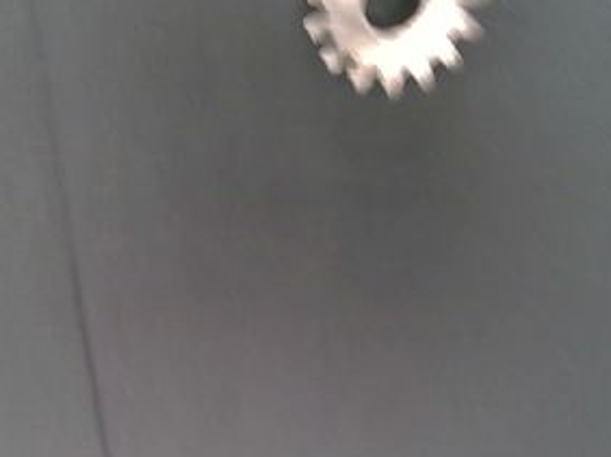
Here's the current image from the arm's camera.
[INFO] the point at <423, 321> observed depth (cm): 26.5
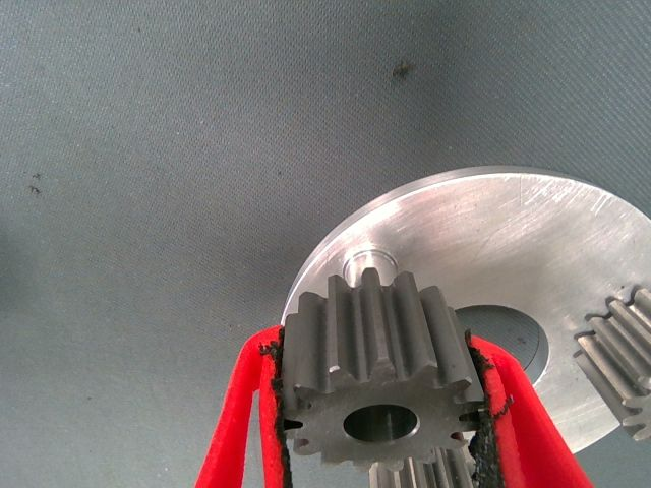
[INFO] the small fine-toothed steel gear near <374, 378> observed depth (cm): 7.3
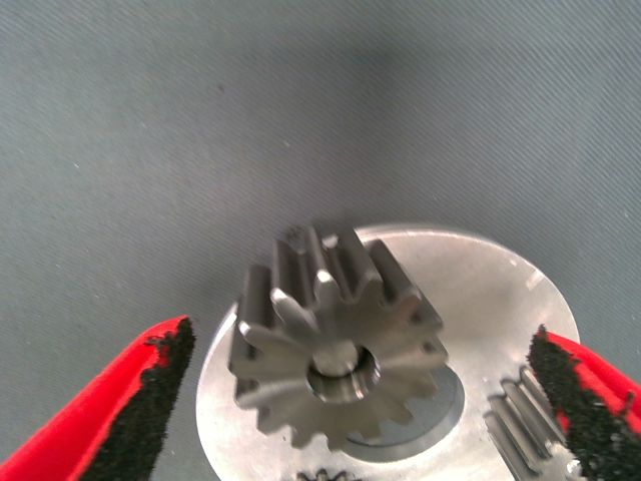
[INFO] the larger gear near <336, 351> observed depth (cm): 8.2
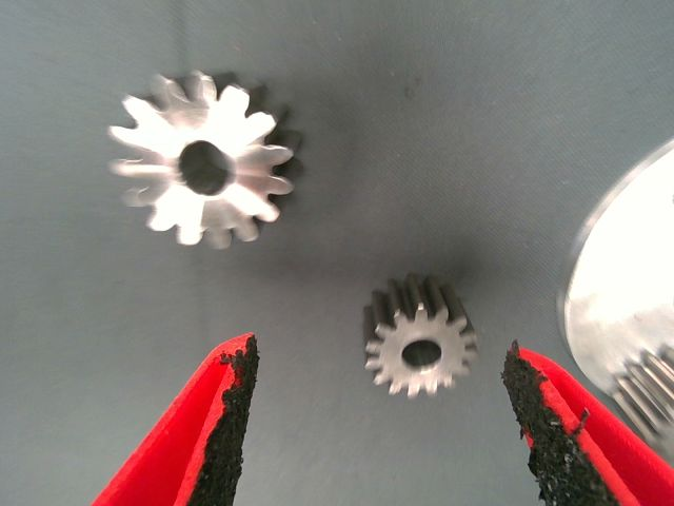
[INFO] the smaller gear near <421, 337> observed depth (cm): 15.5
